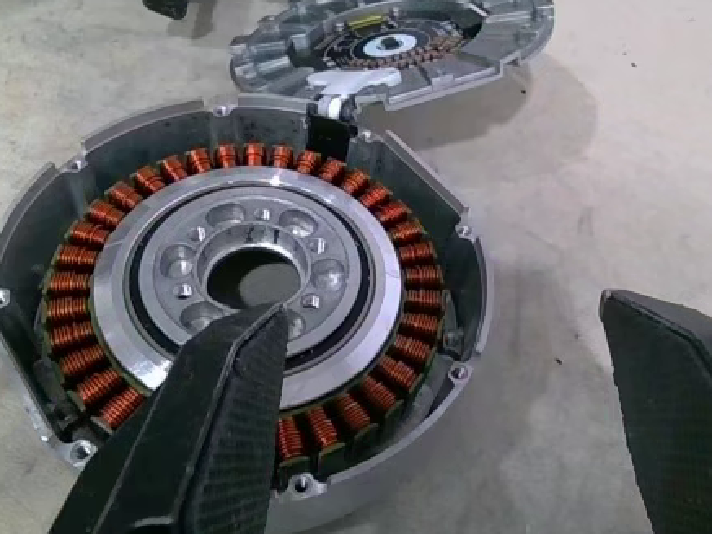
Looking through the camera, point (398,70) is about 15.2 centimetres away.
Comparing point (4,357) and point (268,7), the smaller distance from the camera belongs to point (4,357).
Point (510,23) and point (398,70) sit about 4.2 centimetres from each other.
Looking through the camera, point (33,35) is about 18.7 centimetres away.
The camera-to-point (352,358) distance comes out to 11.2 centimetres.
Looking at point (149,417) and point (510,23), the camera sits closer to point (149,417).
